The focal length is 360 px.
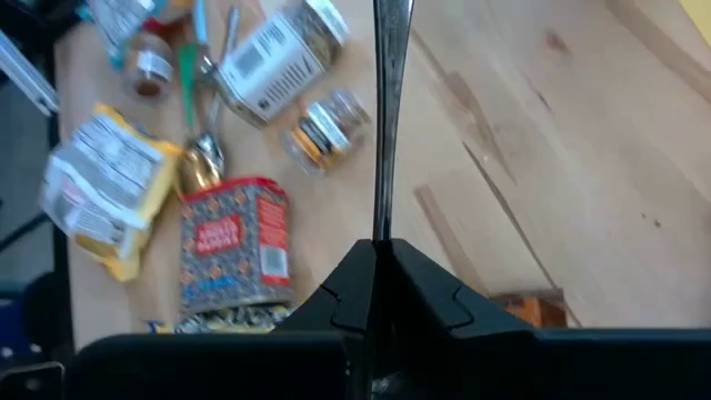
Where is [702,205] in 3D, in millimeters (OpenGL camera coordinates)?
(180, -3, -184)

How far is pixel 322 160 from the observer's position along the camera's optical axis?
243mm

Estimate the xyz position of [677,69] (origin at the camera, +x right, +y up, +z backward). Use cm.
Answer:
(18.6, 7.4, -20.5)

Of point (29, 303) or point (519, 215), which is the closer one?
point (519, 215)

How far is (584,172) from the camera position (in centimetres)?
20.8

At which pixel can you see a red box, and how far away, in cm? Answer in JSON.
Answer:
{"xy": [233, 241], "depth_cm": 22.9}

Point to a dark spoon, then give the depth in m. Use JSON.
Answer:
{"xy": [389, 122], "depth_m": 0.105}

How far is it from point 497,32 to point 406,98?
0.077 meters

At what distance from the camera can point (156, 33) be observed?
0.348 meters

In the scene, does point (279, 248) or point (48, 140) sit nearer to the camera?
point (279, 248)

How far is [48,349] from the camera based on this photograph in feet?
0.986

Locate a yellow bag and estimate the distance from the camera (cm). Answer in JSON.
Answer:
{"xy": [104, 190], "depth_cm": 29.1}

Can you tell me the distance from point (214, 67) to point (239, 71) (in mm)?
86

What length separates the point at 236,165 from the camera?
30.1 centimetres

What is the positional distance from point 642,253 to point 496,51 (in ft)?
0.502

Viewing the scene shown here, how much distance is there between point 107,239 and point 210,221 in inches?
4.53

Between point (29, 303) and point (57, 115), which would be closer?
point (29, 303)

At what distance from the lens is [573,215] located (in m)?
0.204

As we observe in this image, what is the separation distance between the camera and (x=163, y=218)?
31.2 cm

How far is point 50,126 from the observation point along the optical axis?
41.9 cm
